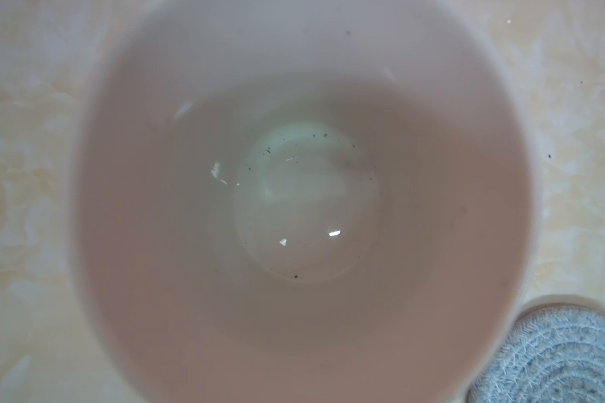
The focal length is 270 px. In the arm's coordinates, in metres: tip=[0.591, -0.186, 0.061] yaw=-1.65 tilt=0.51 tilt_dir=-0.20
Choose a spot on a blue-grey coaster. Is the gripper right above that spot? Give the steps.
Blue-grey coaster: at (561, 398)
Going straight down, the gripper lands at: (316, 317)
Offset right in the image: about 0.126 m
Offset up in the image: about -0.041 m
Image right, in the arm's axes = (cos(yaw), sin(yaw)) = (cos(-1.65), sin(-1.65)) = (-0.079, -0.997)
Image up, in the arm's axes = (-sin(yaw), cos(yaw)) = (0.997, -0.079)
Move = offset right * image right + offset up * image up = 0.126 * (-0.079, -0.997) + (-0.041) * (0.997, -0.079) = (-0.051, -0.122) m
New position = tip + move = (0.591, -0.186) + (-0.051, -0.122) = (0.540, -0.308) m
Length of the move = sqrt((-0.051)^2 + (-0.122)^2) = 0.132 m
Lined up (within 0.02 m)? 0.132 >= 0.02, so no
